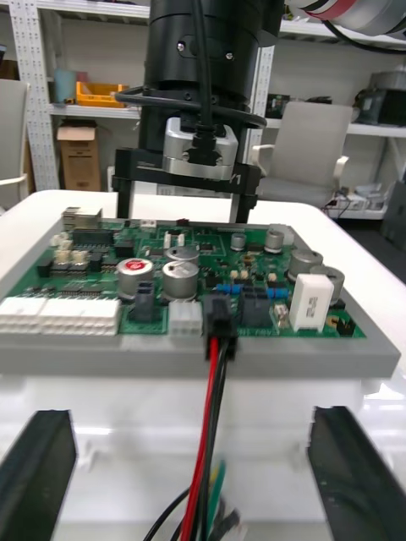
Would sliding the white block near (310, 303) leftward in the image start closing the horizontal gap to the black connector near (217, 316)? yes
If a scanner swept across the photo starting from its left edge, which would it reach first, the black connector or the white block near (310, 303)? the black connector
